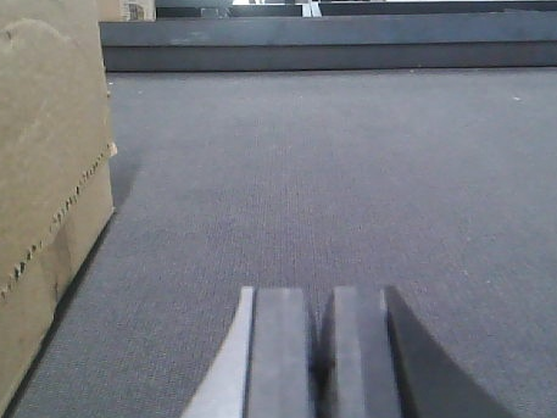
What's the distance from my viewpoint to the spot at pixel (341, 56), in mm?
935
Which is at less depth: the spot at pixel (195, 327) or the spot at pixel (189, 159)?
spot at pixel (195, 327)
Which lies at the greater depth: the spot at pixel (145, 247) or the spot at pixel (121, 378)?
spot at pixel (145, 247)
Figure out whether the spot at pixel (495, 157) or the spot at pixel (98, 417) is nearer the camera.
spot at pixel (98, 417)
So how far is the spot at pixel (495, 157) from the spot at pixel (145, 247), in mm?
350
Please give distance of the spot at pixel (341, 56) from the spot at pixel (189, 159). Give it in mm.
416
